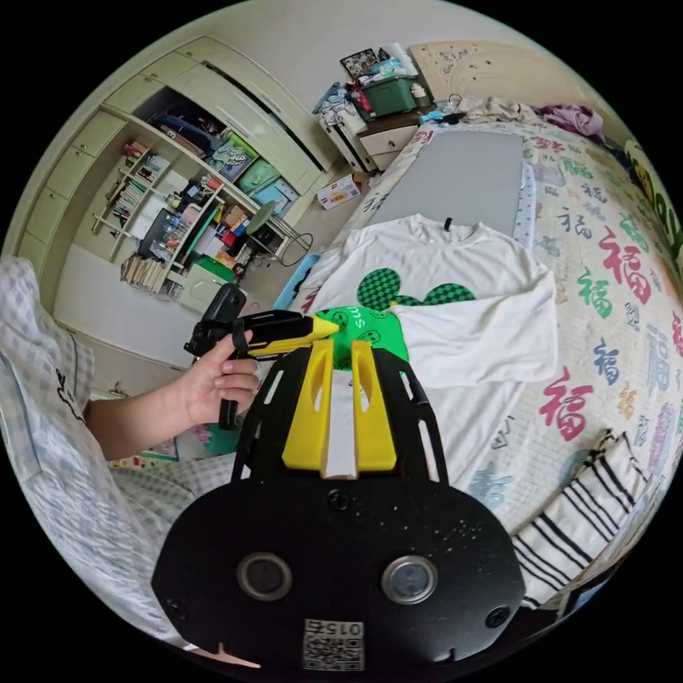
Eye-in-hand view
So how far away from us is point (168,376) in this picture? In m, please.
Answer: I'd estimate 2.0 m.
Along the viewing direction, how far away is point (220,241)? In m, please.
Answer: It's 1.8 m away.
Does point (224,262) or point (299,365) sit farther from the camera?
Answer: It's point (224,262).
